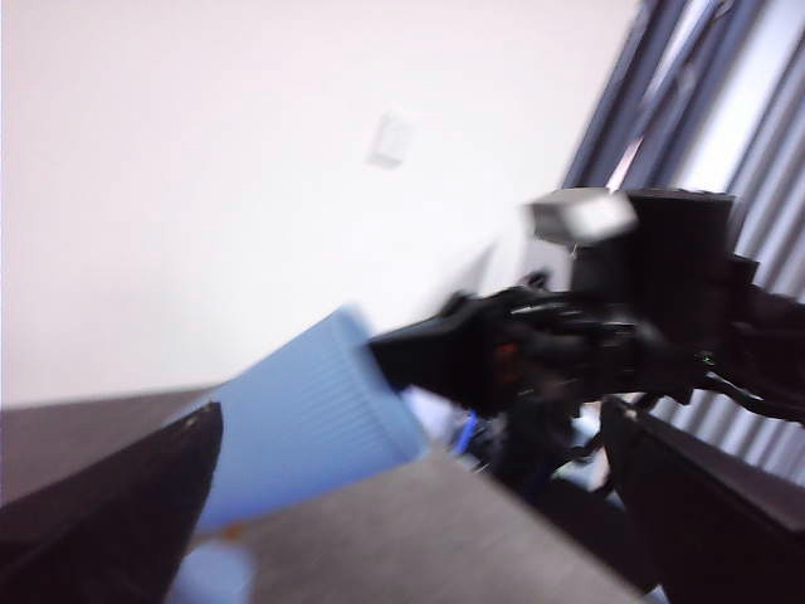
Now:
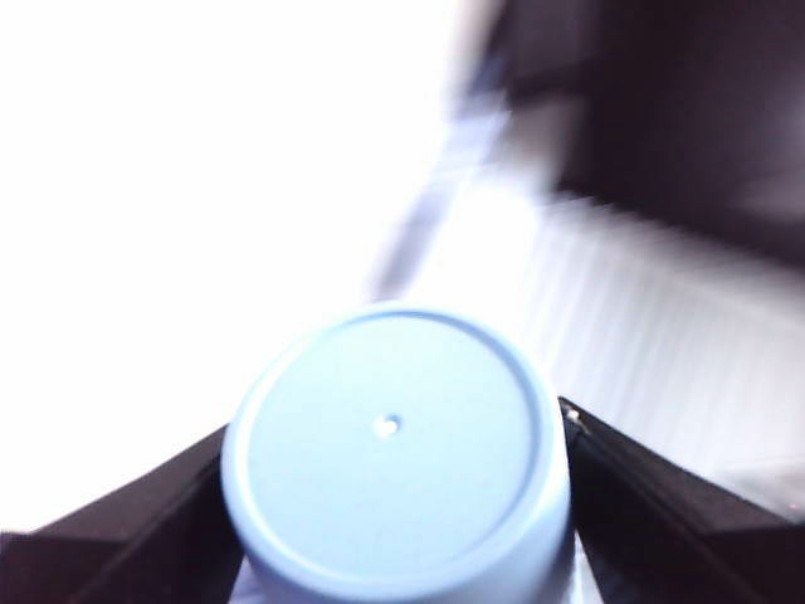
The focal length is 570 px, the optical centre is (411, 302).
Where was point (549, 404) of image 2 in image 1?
moved
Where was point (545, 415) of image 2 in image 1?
moved
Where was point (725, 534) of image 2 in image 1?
on the gripper
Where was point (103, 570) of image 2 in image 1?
on the gripper
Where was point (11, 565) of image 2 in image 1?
on the gripper
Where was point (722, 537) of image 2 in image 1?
on the gripper
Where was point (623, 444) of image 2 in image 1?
on the gripper
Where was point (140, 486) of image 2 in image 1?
on the gripper
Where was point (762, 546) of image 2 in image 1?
on the gripper
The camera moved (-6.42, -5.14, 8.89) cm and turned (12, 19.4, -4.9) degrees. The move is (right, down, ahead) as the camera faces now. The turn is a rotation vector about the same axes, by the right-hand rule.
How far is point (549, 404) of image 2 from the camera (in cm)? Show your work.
Same point in image 1: it moved, so can't triangulate
Depth ≈ 9.2 cm
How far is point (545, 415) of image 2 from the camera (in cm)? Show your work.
Same point in image 1: it moved, so can't triangulate
Depth ≈ 9.0 cm
